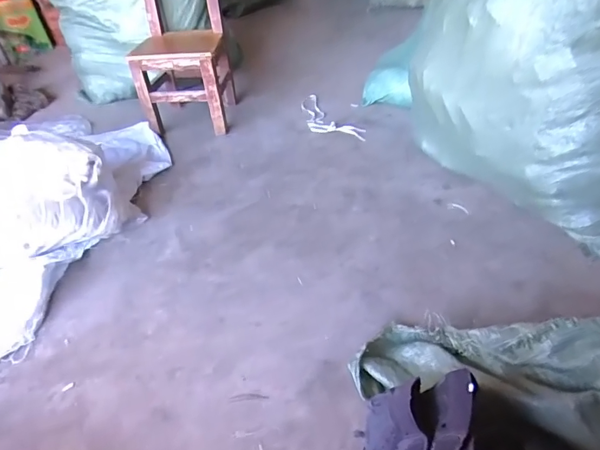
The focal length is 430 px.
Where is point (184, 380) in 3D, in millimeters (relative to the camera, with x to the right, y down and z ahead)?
(-248, 334, 913)

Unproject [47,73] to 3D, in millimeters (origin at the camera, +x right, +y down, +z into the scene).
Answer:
(-1352, -810, 2281)

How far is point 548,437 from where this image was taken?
2.140 ft

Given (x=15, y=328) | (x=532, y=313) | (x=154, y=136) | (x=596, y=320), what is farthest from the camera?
(x=154, y=136)

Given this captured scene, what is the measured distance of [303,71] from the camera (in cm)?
240.7

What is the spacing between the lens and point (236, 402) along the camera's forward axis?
86.6cm

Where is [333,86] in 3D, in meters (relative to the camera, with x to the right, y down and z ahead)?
(0.162, -0.664, 2.035)

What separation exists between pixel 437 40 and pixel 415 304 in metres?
0.683

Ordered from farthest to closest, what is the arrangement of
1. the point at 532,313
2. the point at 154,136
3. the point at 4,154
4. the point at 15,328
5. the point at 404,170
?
the point at 154,136 → the point at 404,170 → the point at 4,154 → the point at 15,328 → the point at 532,313

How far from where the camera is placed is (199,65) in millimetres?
1507

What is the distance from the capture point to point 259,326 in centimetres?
99.6

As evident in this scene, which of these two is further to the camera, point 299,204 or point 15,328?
point 299,204

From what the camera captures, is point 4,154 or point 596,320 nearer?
point 596,320

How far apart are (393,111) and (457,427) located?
1298mm

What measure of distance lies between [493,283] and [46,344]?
1.109 meters

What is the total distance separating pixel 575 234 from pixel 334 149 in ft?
2.624

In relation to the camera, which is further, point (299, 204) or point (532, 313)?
point (299, 204)

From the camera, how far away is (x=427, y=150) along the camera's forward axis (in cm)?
137.1

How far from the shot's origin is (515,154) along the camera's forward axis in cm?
106.5

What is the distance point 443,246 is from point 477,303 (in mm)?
185

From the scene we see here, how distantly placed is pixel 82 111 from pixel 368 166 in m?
1.399

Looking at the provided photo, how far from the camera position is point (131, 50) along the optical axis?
175.3 cm

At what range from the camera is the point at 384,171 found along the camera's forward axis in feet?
4.801
